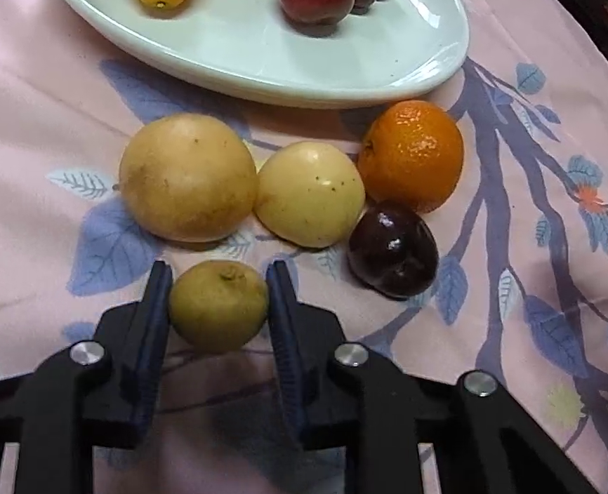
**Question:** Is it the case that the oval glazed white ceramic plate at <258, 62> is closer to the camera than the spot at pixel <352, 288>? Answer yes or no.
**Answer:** no

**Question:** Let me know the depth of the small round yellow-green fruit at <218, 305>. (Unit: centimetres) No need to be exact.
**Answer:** 11 cm

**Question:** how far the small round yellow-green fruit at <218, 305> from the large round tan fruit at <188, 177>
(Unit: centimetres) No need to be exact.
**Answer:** 4 cm

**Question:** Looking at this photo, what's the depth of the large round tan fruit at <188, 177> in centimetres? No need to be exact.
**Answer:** 12 cm

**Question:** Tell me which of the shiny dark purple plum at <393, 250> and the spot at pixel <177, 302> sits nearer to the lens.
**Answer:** the spot at pixel <177, 302>

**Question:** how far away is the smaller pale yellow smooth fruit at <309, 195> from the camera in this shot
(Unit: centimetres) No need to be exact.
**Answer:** 14 cm

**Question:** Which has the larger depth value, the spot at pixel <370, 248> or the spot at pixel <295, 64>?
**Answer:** the spot at pixel <295, 64>

